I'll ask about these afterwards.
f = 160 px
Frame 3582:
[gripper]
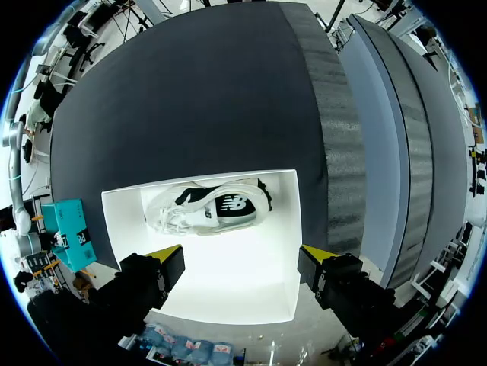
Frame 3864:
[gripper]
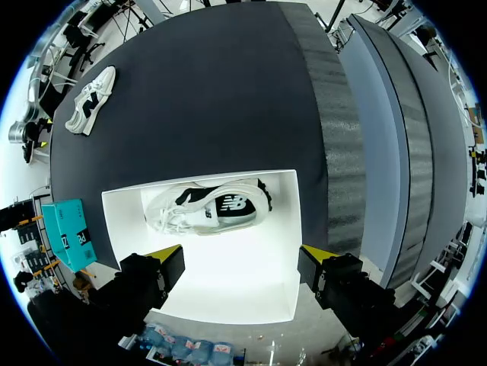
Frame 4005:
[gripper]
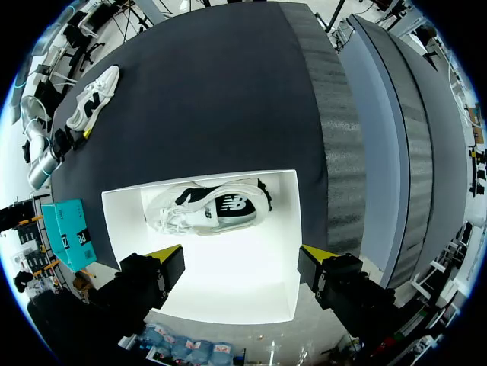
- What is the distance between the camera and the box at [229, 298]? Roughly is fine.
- Looking through the camera, the box at [229, 298] is about 34 centimeters away.
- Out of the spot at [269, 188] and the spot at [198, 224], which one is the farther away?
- Of the spot at [269, 188] and the spot at [198, 224], the one with the larger depth is the spot at [269, 188].
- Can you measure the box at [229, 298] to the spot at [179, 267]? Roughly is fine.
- The spot at [179, 267] lies at a distance from the box at [229, 298] of about 33 centimeters.
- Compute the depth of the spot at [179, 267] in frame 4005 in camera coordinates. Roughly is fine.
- Measured from the camera, the spot at [179, 267] in frame 4005 is 10 centimeters away.
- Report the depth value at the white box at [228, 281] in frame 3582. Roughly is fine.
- From the lens, the white box at [228, 281] in frame 3582 is about 38 centimeters away.
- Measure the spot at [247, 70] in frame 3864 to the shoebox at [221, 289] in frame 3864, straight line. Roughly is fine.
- The distance from the spot at [247, 70] in frame 3864 to the shoebox at [221, 289] in frame 3864 is 58 centimeters.
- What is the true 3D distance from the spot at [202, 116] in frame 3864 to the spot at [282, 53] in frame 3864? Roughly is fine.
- The distance of the spot at [202, 116] in frame 3864 from the spot at [282, 53] in frame 3864 is about 28 centimeters.
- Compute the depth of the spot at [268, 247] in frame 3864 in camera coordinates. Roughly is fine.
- The depth of the spot at [268, 247] in frame 3864 is 36 centimeters.
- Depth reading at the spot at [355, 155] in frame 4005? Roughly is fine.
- The depth at the spot at [355, 155] in frame 4005 is 33 centimeters.
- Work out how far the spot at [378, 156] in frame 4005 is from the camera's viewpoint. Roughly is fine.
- From where the picture was taken, the spot at [378, 156] in frame 4005 is about 32 centimeters away.
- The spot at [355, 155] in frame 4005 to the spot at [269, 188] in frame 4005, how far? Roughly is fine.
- The distance of the spot at [355, 155] in frame 4005 from the spot at [269, 188] in frame 4005 is about 24 centimeters.
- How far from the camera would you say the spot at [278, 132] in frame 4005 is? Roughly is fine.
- The camera is separated from the spot at [278, 132] in frame 4005 by 34 centimeters.
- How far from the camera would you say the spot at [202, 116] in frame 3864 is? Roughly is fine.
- Along the camera's viewing axis, the spot at [202, 116] in frame 3864 is 35 centimeters out.
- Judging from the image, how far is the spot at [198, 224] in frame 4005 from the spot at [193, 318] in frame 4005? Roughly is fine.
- The Euclidean distance from the spot at [198, 224] in frame 4005 to the spot at [193, 318] in frame 4005 measures 23 centimeters.
